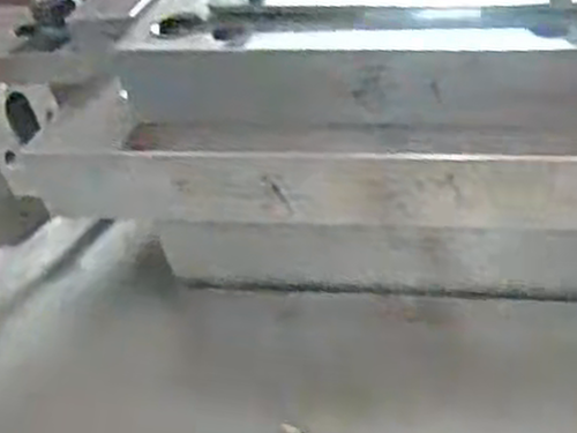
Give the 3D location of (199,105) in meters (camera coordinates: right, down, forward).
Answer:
(-0.046, -0.061, 0.538)

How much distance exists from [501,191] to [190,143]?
18.0 cm

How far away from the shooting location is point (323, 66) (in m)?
0.501

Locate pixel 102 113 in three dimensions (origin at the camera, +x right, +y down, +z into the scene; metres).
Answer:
(-0.103, -0.059, 0.575)

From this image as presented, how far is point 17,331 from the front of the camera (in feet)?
2.216

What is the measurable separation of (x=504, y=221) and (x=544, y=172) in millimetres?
36

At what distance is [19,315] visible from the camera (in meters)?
0.681

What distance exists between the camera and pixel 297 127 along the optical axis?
522 millimetres

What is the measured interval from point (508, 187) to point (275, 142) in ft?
0.439

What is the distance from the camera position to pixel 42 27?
68.4 centimetres

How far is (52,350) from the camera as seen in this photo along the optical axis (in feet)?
2.193

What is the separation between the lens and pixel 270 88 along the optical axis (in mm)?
519

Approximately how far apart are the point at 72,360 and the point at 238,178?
0.678 ft

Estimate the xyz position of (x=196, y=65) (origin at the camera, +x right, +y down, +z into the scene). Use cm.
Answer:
(-4.6, -8.2, 52.9)

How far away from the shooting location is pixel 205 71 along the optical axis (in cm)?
52.8

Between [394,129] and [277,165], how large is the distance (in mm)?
73

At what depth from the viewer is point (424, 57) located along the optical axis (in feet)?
1.575
